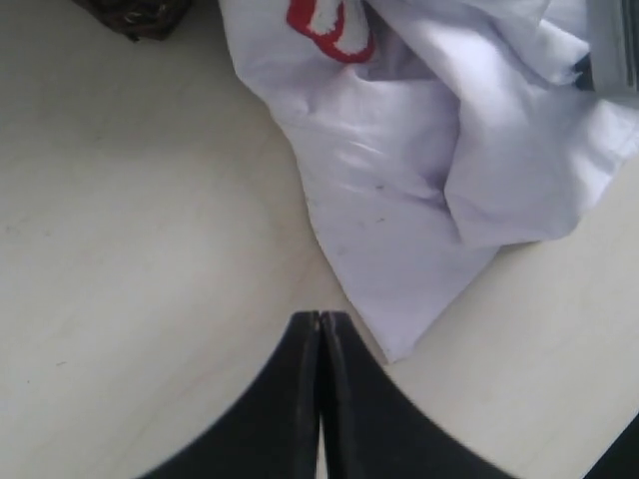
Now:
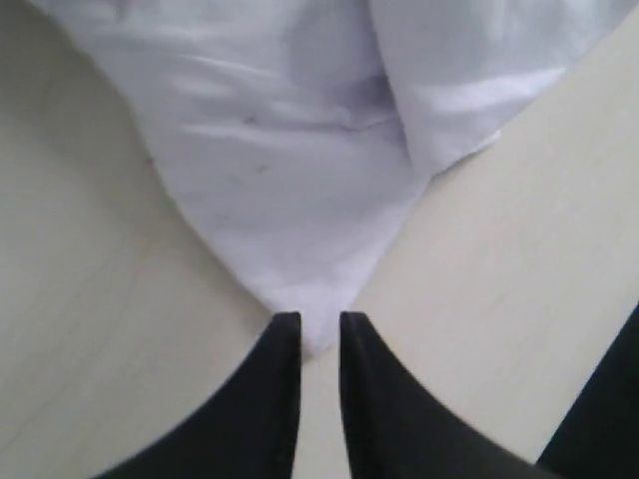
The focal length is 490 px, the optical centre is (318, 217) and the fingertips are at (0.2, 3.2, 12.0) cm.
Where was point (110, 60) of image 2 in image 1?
[296, 134]
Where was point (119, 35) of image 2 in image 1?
[308, 121]
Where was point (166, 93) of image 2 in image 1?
[330, 161]
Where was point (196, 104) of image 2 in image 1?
[349, 171]
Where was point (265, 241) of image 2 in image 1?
[369, 273]
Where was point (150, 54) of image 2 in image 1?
[327, 136]
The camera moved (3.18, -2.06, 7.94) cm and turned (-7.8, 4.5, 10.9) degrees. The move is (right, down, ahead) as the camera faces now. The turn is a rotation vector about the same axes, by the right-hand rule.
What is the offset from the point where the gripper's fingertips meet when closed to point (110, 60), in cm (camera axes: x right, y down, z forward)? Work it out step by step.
Same point in image 1: (296, 134)
Lens distortion: small
Without the rotation = (296, 134) rotated by (7.8, -4.5, -10.9) degrees = (234, 72)
Disparity in x = 234 - 110 = 124 px
Pixels from centre = 234 - 318 = -84 px
Depth = (focal length * move right - pixels from centre * move ahead) / disparity = (490 * 3.18 - (-84) * 7.94) / 124 = (1558.2 - (-666.96)) / 124 = 2225.16 / 124 = 17.9 cm
Right of the camera = (x - centre x) * depth / focal length = (110 - 318) * 17.9 / 490 = -7.6 cm
Down from the camera = (y - centre y) * depth / focal length = (60 - 217) * 17.9 / 490 = -5.7 cm
From the fingertips = (right, down, depth) - fingertips = (-7.6, -5.7, 17.9) - (0.2, 3.2, 12.0) = (-7.8, -8.9, 5.9) cm
If I closed now, would that point be between the fingertips? no
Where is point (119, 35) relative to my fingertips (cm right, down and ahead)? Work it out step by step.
Same point in image 1: (308, 121)
Lens distortion: small
Without the rotation = (308, 121) rotated by (7.8, -4.5, -10.9) degrees = (243, 57)
Disparity in x = 243 - 119 = 124 px
Pixels from centre = 243 - 318 = -75 px
Depth = (focal length * move right - pixels from centre * move ahead) / disparity = (490 * 3.18 - (-75) * 7.94) / 124 = (1558.2 - (-595.5)) / 124 = 2153.7 / 124 = 17.4 cm
Right of the camera = (x - centre x) * depth / focal length = (119 - 318) * 17.4 / 490 = -7.1 cm
Down from the camera = (y - centre y) * depth / focal length = (35 - 217) * 17.4 / 490 = -6.5 cm
From the fingertips = (right, down, depth) - fingertips = (-7.1, -6.5, 17.4) - (0.2, 3.2, 12.0) = (-7.3, -9.7, 5.4) cm
If I closed now, would that point be between the fingertips? no
